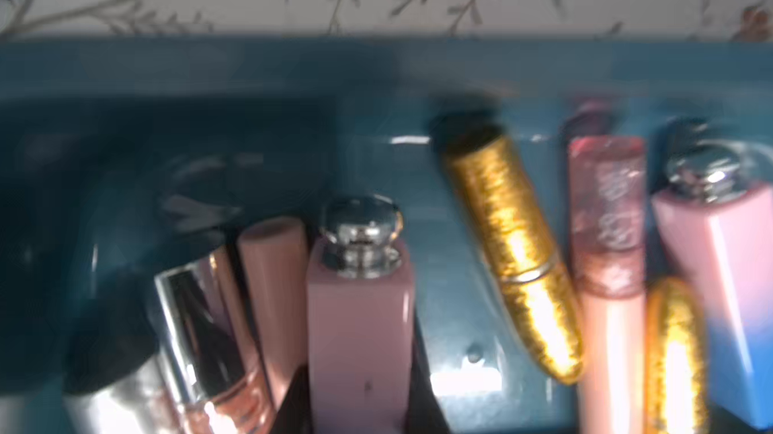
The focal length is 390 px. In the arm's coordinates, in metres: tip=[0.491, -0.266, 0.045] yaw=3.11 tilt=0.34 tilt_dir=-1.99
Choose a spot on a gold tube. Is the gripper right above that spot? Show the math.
Gold tube: pixel (513, 256)
Going straight down, the gripper lands at: (355, 384)
Gap right in the image ≈ 0.040 m
Gap up in the image ≈ 0.028 m
Image right, in the arm's axes = (cos(yaw), sin(yaw)) = (cos(3.11), sin(3.11)) = (-1.000, 0.032)
Image up, in the arm's axes = (-sin(yaw), cos(yaw)) = (-0.032, -1.000)
Move = gap right × image right + gap up × image up = 0.040 × (-1.000, 0.032) + 0.028 × (-0.032, -1.000) = (-0.041, -0.027) m
New position = tip + move = (0.491, -0.266) + (-0.041, -0.027) = (0.450, -0.293) m
Length of the move = √((-0.041)² + (-0.027)²) = 0.049 m
Lined up (within 0.02 m)? 0.049 ≥ 0.02, so no
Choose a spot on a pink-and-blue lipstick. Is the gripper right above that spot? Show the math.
Pink-and-blue lipstick: pixel (358, 316)
Going straight down, the gripper lands at: (355, 384)
Gap right in the image ≈ -0.002 m
Gap up in the image ≈ 0.029 m
Image right, in the arm's axes = (cos(yaw), sin(yaw)) = (cos(3.11), sin(3.11)) = (-1.000, 0.032)
Image up, in the arm's axes = (-sin(yaw), cos(yaw)) = (-0.032, -1.000)
Move = gap right × image right + gap up × image up = -0.002 × (-1.000, 0.032) + 0.029 × (-0.032, -1.000) = (0.001, -0.029) m
New position = tip + move = (0.491, -0.266) + (0.001, -0.029) = (0.492, -0.295) m
Length of the move = √(0.001² + (-0.029)²) = 0.029 m
Lined up (within 0.02 m)? 0.029 ≥ 0.02, so no
